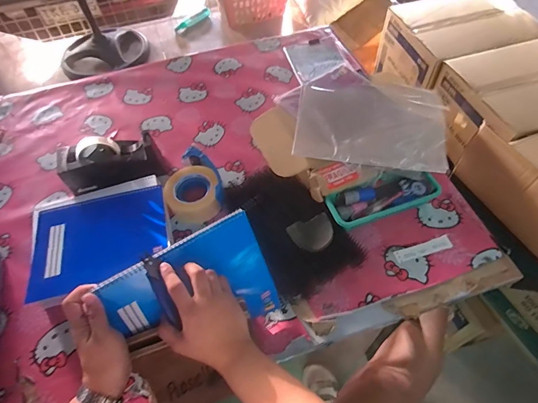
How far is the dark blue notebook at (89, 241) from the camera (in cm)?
68.7
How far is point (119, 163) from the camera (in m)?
0.73
